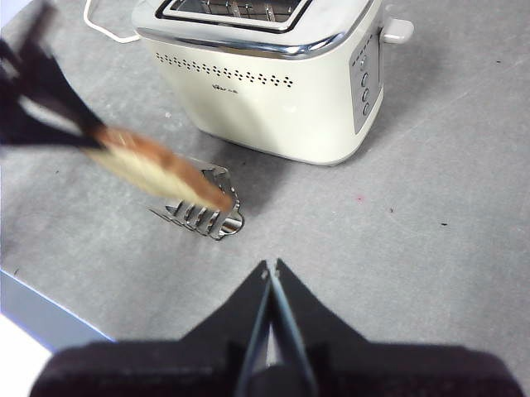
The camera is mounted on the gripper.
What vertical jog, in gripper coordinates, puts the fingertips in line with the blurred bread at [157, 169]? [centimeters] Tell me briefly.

Go 2.3 cm down.

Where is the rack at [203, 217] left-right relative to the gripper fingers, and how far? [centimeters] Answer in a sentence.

Measured left/right from the fingertips, the rack at [203, 217] sits 8.7 cm to the left.

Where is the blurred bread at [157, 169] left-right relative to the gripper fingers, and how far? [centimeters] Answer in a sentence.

Measured left/right from the fingertips, the blurred bread at [157, 169] sits 9.9 cm to the left.

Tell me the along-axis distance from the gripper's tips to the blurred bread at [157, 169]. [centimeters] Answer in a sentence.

The gripper's remaining advance to be level with the blurred bread at [157, 169] is 20.6 cm.

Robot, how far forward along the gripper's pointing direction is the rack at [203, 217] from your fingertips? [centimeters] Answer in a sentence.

Counting only the direction the gripper points, the rack at [203, 217] is ahead of the jaw tips by 32.7 cm.

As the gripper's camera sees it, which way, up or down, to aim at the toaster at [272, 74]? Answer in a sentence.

In my own camera frame, to point at the toaster at [272, 74] I have to go up.

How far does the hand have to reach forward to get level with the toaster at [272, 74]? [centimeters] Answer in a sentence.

The toaster at [272, 74] lies ahead of the gripper tips, along the gripper axis, by 25.5 cm.

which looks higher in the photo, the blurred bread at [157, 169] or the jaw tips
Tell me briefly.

In the photo, the blurred bread at [157, 169] appears higher than the jaw tips.

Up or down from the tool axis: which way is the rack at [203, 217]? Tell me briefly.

It's down.

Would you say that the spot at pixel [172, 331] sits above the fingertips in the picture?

No.

